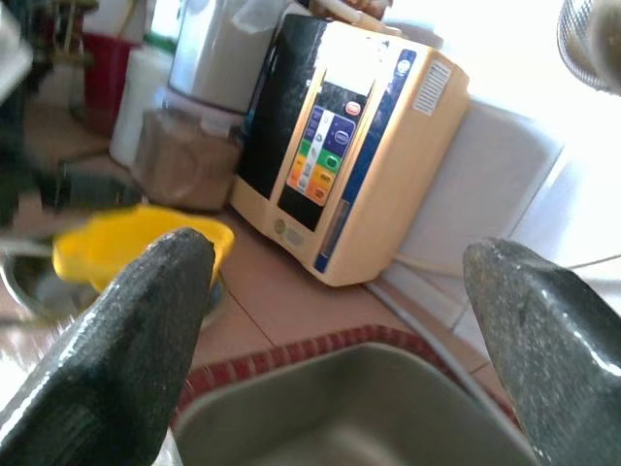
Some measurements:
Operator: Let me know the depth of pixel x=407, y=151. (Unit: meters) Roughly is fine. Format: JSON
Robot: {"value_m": 0.41}
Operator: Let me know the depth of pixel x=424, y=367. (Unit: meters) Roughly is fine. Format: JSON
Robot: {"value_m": 0.43}
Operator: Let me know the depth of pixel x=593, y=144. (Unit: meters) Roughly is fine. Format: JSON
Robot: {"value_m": 0.41}
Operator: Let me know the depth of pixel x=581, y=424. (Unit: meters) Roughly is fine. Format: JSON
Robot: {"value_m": 0.06}
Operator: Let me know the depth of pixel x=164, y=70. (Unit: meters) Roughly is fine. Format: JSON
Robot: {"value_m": 0.53}
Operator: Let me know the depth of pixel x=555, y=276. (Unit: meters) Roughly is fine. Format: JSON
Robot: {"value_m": 0.07}
